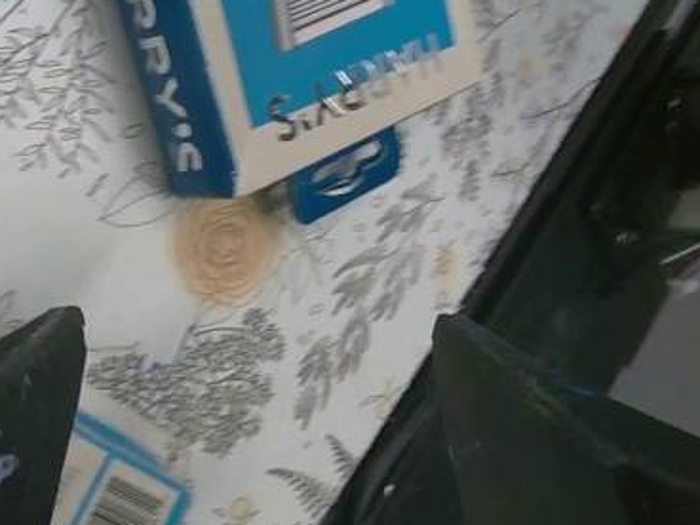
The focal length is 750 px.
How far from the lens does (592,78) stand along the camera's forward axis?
0.38 m

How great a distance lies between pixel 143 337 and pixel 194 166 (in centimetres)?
5.5

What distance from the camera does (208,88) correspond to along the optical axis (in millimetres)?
182

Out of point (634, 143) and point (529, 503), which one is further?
point (634, 143)

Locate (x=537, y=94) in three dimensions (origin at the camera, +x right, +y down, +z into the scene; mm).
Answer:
(84, -76, 347)

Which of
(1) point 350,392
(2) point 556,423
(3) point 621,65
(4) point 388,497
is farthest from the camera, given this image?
(3) point 621,65

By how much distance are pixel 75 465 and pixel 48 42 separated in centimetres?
10.7

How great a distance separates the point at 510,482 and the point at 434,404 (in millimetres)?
221

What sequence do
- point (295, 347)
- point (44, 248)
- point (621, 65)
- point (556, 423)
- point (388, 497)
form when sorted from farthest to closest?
point (621, 65) → point (388, 497) → point (295, 347) → point (44, 248) → point (556, 423)

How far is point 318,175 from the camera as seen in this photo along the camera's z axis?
0.752 ft

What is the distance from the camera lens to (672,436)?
0.298 feet

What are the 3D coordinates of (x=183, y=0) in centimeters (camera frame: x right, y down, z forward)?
(-4.0, -6.3, 17.4)

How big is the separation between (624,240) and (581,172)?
0.177ft

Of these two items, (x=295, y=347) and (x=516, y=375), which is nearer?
(x=516, y=375)

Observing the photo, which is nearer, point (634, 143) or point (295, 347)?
point (295, 347)

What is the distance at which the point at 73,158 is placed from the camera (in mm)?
192

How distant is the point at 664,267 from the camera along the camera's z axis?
0.46 m

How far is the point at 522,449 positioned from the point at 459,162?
0.22m

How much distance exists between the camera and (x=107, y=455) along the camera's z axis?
0.18m

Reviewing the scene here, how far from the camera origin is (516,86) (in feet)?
1.09

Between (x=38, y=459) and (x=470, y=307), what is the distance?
0.776 ft

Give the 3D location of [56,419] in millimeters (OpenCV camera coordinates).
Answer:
(-53, 28, 129)

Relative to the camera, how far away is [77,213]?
0.19 meters
